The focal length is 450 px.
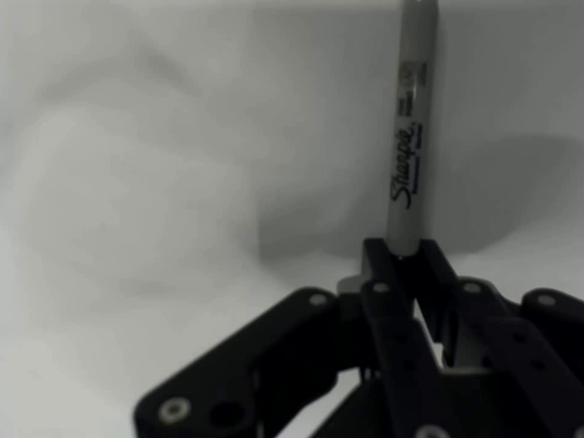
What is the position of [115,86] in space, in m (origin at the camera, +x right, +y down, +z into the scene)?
(-0.060, -0.045, 0.157)

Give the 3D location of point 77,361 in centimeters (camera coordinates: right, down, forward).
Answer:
(-9.4, 6.3, 20.2)

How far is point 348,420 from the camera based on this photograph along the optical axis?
0.272 feet

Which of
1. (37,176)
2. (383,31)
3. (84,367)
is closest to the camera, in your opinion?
(383,31)

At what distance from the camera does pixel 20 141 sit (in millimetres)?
165

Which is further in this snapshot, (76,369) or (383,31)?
(76,369)

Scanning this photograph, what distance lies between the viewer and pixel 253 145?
0.533 feet

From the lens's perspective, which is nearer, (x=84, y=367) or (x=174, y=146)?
(x=174, y=146)

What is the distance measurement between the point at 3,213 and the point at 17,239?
0.038 ft

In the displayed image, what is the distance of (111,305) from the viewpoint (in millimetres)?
191

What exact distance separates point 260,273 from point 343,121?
6.9 cm

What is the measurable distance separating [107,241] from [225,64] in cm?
8.3

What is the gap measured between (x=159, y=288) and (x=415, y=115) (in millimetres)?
121

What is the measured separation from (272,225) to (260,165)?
0.96 inches

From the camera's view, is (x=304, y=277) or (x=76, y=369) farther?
(x=76, y=369)

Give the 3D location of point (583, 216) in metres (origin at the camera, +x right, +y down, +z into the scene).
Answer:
(0.114, -0.001, 0.168)

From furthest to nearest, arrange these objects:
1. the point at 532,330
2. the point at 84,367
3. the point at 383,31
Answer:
the point at 84,367
the point at 383,31
the point at 532,330

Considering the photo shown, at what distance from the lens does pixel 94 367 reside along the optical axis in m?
0.203

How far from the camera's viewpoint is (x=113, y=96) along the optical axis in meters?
0.158

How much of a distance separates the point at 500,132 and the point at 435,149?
0.077 ft

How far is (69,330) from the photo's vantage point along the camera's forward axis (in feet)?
0.643

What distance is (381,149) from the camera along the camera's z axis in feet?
0.528

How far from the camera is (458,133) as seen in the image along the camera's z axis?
0.517 feet
